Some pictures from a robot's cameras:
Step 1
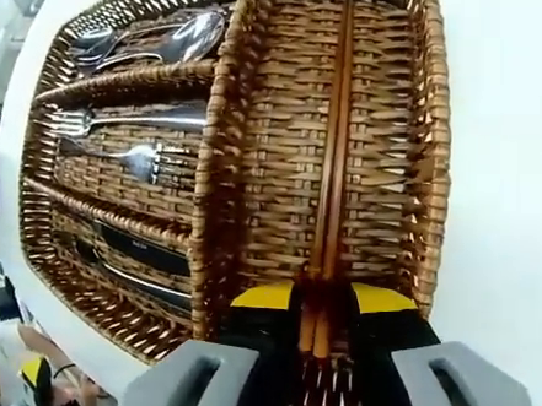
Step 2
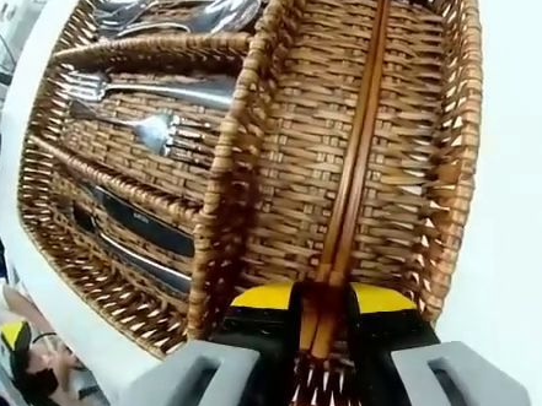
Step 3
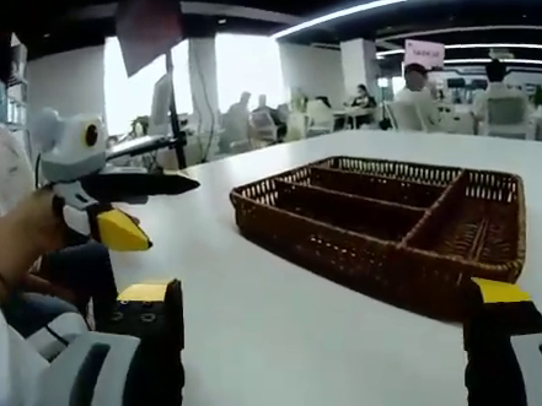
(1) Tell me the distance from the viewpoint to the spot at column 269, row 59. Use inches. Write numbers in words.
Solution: One hundred seventy-seven inches.
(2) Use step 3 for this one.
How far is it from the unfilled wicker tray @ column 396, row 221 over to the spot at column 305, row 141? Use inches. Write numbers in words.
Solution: Thirty-five inches.
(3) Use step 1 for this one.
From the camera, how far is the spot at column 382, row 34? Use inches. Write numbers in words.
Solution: Five inches.
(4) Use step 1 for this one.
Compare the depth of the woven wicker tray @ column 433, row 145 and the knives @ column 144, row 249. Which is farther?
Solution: The knives.
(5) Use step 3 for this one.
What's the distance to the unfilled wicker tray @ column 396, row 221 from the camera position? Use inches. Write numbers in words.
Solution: Ten inches.
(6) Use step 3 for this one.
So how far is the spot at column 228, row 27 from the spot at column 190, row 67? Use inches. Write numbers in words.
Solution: Forty-two inches.
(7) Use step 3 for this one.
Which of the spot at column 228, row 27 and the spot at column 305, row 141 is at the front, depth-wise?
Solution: The spot at column 305, row 141.
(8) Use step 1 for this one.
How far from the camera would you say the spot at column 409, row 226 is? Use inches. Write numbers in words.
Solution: Four inches.
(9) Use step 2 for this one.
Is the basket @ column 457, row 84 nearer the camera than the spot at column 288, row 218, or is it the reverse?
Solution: The basket @ column 457, row 84.
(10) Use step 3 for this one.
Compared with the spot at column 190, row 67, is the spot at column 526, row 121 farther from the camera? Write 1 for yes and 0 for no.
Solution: 0
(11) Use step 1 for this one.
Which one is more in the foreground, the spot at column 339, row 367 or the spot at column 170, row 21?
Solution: The spot at column 339, row 367.
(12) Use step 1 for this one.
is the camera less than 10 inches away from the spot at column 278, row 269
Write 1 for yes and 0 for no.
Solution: 1
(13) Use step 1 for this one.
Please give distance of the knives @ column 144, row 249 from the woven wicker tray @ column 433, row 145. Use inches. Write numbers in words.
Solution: Seven inches.
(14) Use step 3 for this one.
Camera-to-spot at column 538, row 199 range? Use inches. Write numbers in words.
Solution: Ten inches.
